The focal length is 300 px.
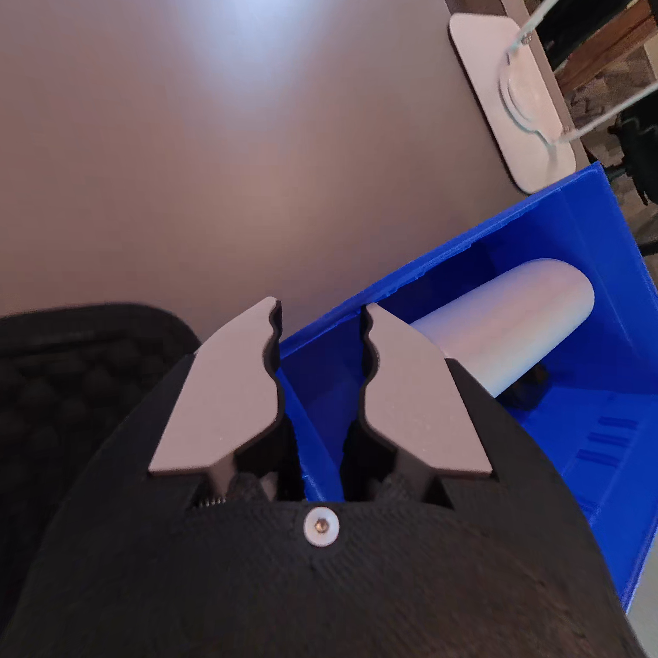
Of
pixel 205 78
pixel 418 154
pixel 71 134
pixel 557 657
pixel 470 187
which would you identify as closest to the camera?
pixel 557 657

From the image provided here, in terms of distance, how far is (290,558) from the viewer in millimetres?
47

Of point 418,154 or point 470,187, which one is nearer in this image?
point 418,154

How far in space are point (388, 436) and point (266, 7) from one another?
337 mm

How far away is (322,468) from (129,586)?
0.386ft

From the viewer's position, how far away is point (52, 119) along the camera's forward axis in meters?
0.163

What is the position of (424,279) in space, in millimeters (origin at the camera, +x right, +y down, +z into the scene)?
(86, -45, 270)

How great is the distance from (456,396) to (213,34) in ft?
0.964

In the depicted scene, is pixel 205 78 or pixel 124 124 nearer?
pixel 124 124

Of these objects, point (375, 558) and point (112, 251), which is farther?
point (112, 251)

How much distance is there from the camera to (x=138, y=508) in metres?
0.055

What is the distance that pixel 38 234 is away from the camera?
0.154m

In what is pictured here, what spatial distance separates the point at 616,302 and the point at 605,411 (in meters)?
0.097

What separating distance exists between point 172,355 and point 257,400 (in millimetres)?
104

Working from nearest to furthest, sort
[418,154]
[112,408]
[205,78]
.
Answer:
1. [112,408]
2. [205,78]
3. [418,154]

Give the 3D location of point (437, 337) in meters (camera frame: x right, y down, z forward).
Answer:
(0.063, 0.005, 0.175)

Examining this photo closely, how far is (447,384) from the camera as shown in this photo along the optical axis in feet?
0.280

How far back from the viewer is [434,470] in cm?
6.4

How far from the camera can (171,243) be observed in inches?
7.19

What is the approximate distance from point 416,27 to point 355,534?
0.457 m

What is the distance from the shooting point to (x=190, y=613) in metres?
0.041

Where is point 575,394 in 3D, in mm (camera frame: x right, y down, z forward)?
(245, 66, 304)

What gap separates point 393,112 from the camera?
0.934 feet
